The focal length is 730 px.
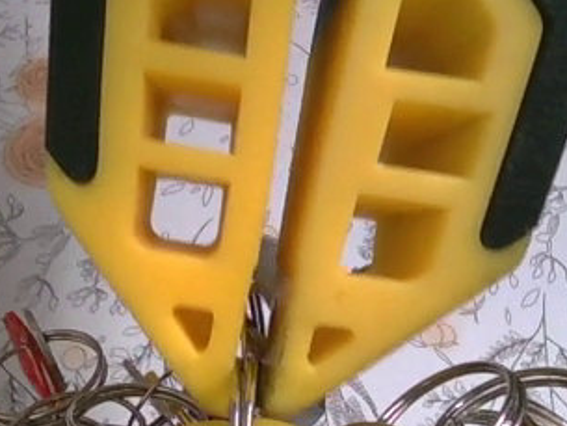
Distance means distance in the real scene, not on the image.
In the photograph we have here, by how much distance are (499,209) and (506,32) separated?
19 mm

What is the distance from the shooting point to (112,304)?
0.27 meters

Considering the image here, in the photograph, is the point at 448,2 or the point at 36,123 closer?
the point at 448,2

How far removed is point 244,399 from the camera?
89mm

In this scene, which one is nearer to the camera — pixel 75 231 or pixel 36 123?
pixel 75 231

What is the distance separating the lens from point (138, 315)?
0.282 feet

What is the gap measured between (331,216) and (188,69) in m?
0.02

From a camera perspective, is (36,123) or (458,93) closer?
(458,93)

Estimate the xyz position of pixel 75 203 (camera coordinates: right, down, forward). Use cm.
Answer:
(-2.4, -0.1, 8.1)

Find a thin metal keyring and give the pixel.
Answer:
(242, 417)

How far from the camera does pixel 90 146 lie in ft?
0.26

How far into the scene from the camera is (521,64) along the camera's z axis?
79mm

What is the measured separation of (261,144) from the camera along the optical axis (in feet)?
0.26

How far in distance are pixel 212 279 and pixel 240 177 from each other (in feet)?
0.04

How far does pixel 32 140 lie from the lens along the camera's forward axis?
31.0 centimetres

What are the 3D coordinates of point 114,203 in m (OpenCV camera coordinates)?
(-0.019, -0.001, 0.081)

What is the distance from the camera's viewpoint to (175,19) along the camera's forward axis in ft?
0.27
